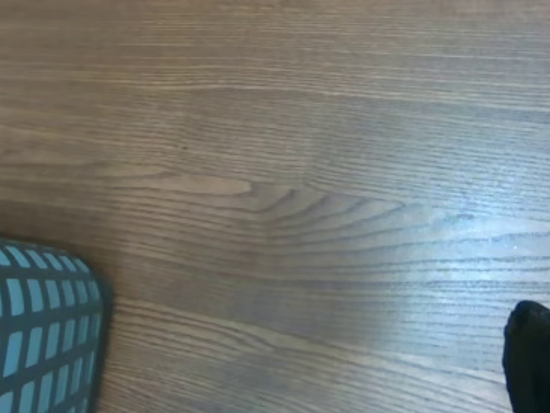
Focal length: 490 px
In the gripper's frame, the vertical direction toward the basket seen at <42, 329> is down.
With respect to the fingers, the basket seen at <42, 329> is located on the left.
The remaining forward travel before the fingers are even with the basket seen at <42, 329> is 0.166 metres.
